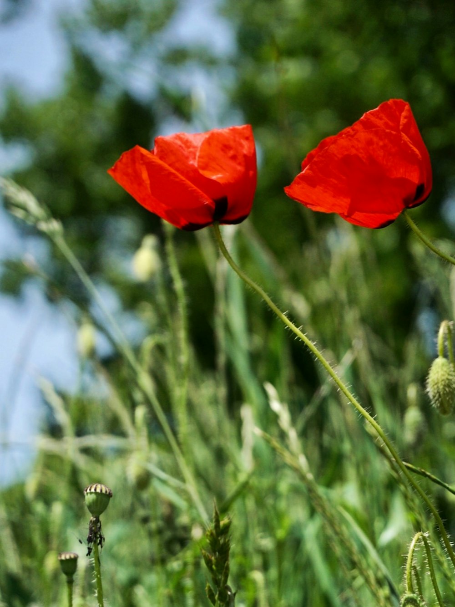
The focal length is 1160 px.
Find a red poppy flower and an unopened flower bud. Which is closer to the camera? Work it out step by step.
Red poppy flower: at (194, 176), depth ≈ 42.0 cm
Unopened flower bud: at (146, 260), depth ≈ 63.5 cm
Comparison: 42.0 < 63.5
Closer: red poppy flower
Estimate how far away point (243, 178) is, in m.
0.421
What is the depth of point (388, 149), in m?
0.396
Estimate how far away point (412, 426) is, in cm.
50.3
